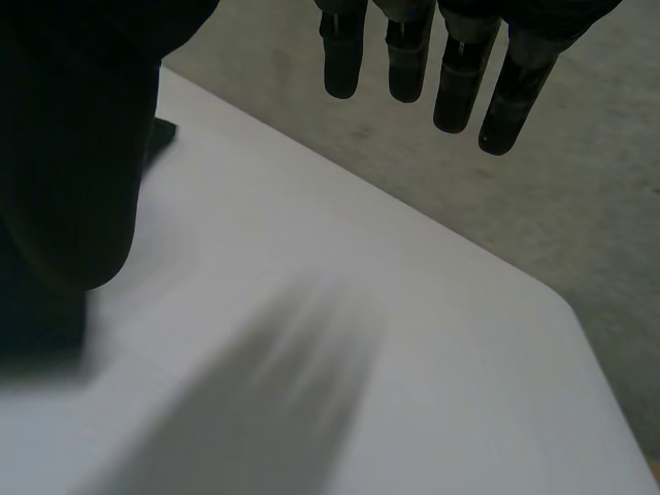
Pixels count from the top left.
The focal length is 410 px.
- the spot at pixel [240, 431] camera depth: 22.4 centimetres.
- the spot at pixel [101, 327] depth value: 24.0 centimetres.
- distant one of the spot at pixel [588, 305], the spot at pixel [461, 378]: The spot at pixel [588, 305].
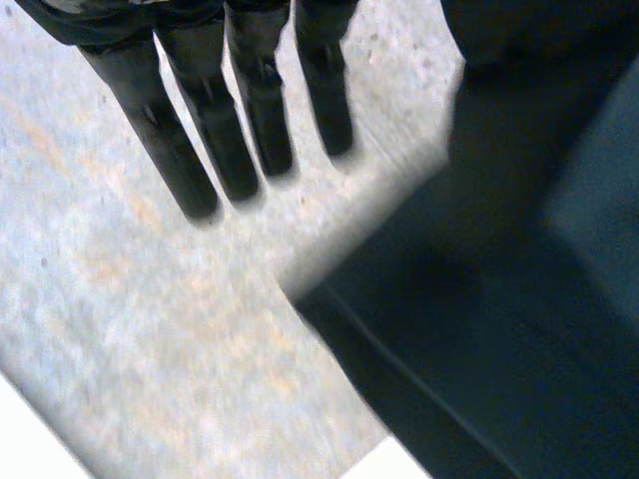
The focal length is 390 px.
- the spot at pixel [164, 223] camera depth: 50.1 centimetres.
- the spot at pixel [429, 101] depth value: 52.0 centimetres.
